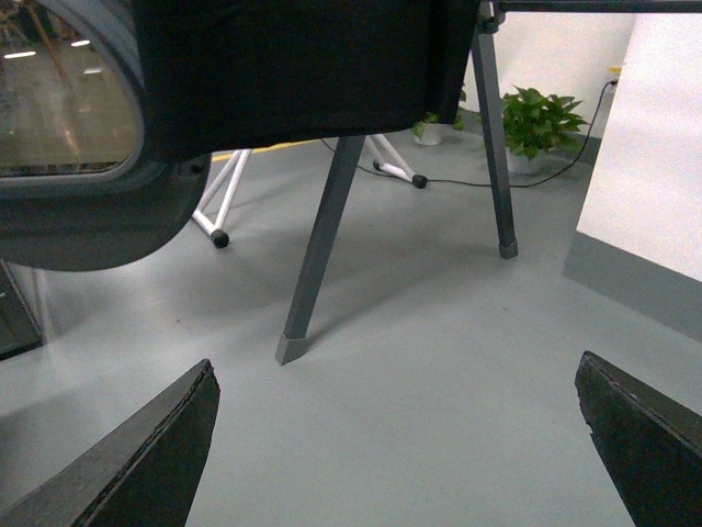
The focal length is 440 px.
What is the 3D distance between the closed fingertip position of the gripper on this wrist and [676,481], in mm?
56

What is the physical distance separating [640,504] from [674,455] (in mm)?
16

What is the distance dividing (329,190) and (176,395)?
0.642 metres

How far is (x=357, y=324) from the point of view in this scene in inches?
38.67

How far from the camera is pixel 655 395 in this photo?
8.0cm

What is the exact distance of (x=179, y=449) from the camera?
8.1 cm

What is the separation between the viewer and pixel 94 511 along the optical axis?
0.197 ft

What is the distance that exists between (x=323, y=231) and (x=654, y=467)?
674 millimetres

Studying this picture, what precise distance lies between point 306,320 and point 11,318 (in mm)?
685

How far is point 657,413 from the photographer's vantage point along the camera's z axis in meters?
0.078

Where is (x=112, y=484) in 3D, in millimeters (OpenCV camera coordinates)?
(-36, 32, 64)

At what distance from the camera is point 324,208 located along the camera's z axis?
72.2cm

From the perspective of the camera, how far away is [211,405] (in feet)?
0.305

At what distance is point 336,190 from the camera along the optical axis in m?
0.706

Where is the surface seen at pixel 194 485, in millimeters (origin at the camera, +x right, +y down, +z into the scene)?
(-31, 43, 86)

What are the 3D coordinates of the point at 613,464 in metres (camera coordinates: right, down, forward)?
(0.052, 0.039, 0.086)

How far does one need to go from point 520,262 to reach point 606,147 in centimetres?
43.5

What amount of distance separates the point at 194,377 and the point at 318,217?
660 millimetres

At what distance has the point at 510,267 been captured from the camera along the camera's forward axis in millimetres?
1231
